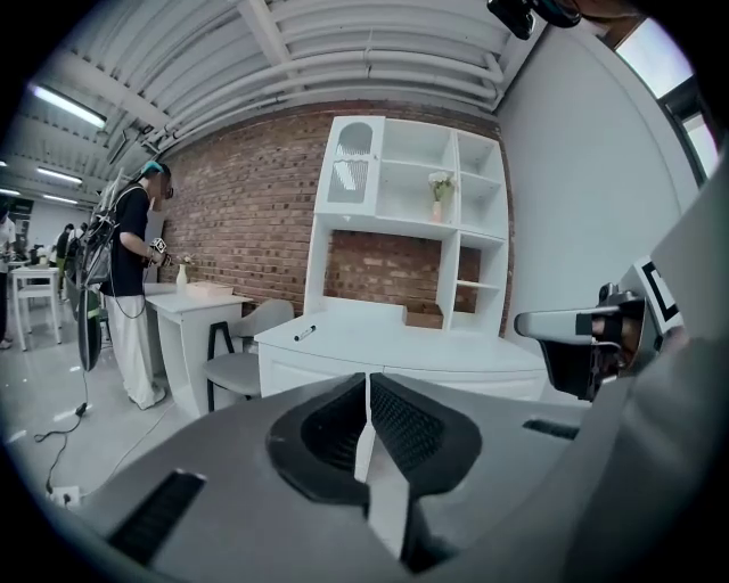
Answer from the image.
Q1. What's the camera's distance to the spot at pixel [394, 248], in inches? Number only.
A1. 42.4

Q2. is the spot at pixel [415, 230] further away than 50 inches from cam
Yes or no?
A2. No

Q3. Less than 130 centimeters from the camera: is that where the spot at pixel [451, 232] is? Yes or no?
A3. Yes

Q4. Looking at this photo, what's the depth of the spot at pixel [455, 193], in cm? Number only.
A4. 74.6

